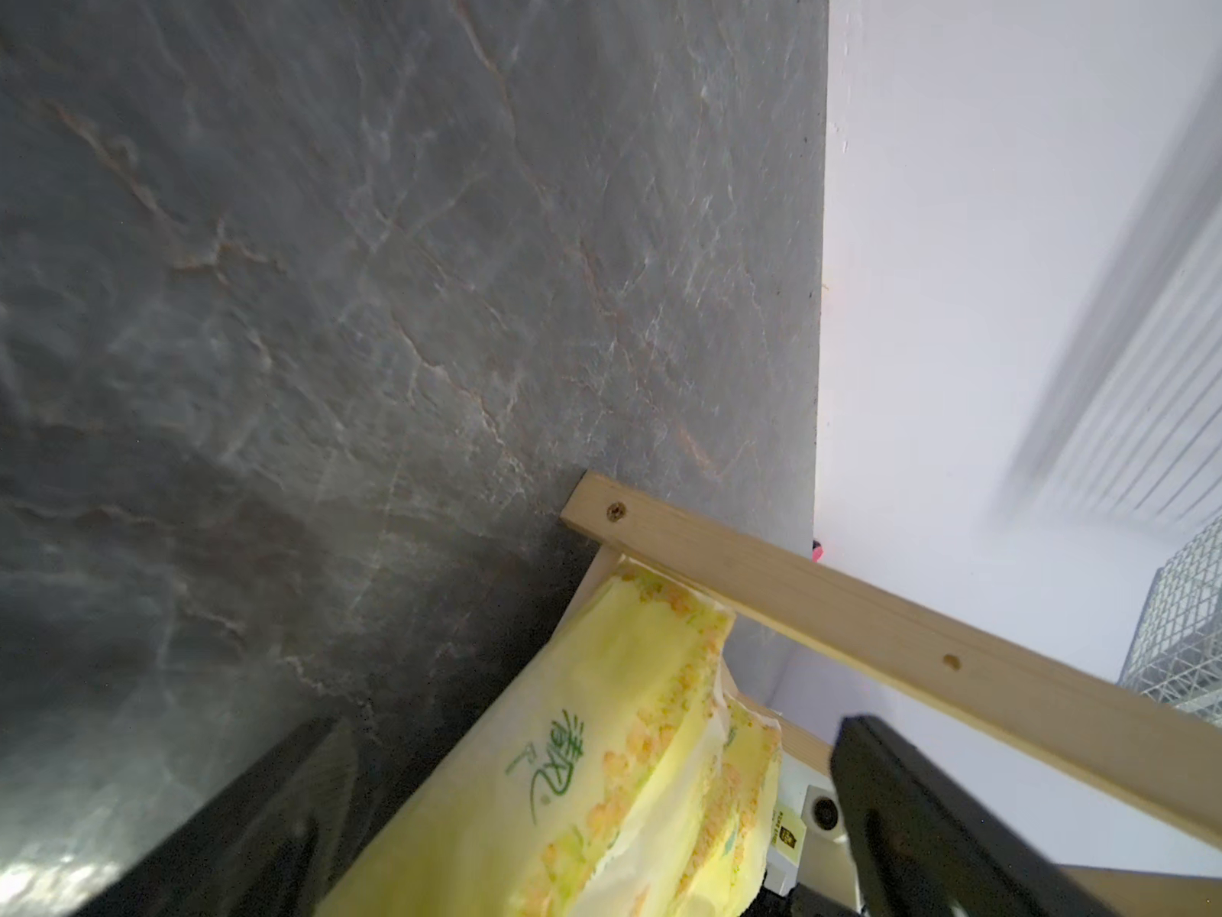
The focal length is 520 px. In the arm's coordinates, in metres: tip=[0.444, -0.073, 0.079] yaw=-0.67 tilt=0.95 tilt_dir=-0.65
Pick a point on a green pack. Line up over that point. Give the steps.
Green pack: at (557, 778)
Where the gripper would land: (380, 604)
Gap right in the picture: about 0.006 m
Gap up in the picture: about -0.025 m
Picture right, in the arm's axes = (cos(yaw), sin(yaw)) = (cos(-0.67), sin(-0.67)) = (0.784, -0.621)
Picture up, in the arm's axes = (-sin(yaw), cos(yaw)) = (0.621, 0.784)
Move = gap right * picture right + gap up * picture up = 0.006 * (0.784, -0.621) + (-0.025) * (0.621, 0.784) = (-0.011, -0.023) m
New position = tip + move = (0.444, -0.073) + (-0.011, -0.023) = (0.433, -0.096) m
Length of the move = sqrt((-0.011)^2 + (-0.023)^2) = 0.025 m
Lined up to begin with (within 0.02 m)? 0.025 >= 0.02, so no
